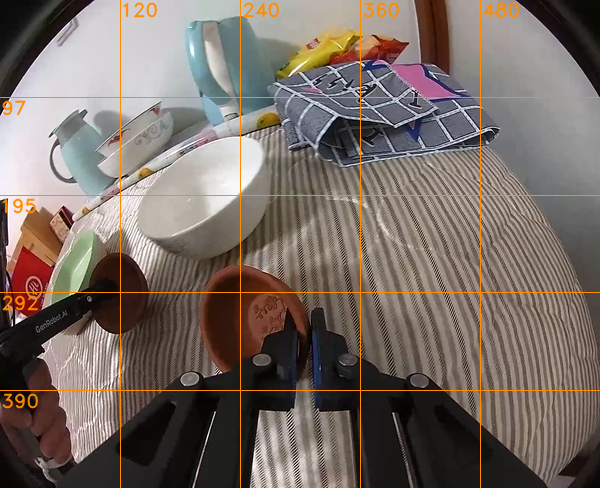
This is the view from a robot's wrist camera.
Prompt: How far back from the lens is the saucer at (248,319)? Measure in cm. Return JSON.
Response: {"estimate_cm": 13}

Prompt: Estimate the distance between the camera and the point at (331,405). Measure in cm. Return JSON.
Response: {"estimate_cm": 6}

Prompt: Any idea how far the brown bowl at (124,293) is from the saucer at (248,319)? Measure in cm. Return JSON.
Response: {"estimate_cm": 14}

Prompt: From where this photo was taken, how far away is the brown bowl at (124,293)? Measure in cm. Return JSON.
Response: {"estimate_cm": 16}

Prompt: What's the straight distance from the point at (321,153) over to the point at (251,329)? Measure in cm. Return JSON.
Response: {"estimate_cm": 16}

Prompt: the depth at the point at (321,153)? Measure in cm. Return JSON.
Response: {"estimate_cm": 20}

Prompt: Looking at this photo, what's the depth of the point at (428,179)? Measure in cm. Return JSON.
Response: {"estimate_cm": 19}

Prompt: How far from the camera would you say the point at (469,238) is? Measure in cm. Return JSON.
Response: {"estimate_cm": 15}

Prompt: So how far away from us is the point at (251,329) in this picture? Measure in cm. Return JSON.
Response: {"estimate_cm": 13}

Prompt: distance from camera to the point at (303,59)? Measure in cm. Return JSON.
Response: {"estimate_cm": 30}

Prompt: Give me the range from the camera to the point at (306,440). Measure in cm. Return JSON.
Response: {"estimate_cm": 11}

